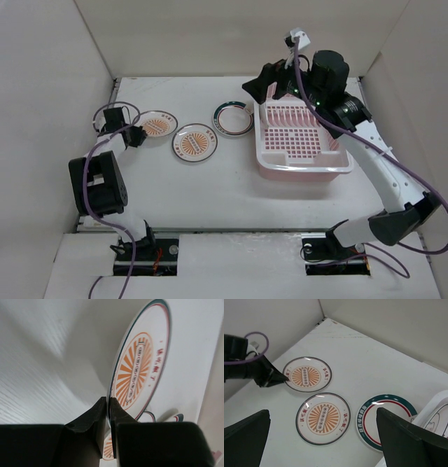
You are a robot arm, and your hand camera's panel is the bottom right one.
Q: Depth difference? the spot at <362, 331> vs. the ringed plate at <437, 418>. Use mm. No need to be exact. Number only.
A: 363
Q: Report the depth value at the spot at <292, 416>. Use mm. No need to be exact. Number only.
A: 614
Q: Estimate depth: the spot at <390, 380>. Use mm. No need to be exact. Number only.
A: 619
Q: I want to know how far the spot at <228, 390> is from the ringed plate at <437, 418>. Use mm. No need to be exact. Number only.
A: 774
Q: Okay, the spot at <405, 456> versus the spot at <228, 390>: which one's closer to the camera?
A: spot at <405, 456>
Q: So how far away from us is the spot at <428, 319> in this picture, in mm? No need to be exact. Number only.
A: 519
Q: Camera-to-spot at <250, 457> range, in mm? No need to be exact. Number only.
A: 109
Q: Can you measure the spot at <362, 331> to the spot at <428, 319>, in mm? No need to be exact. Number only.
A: 298
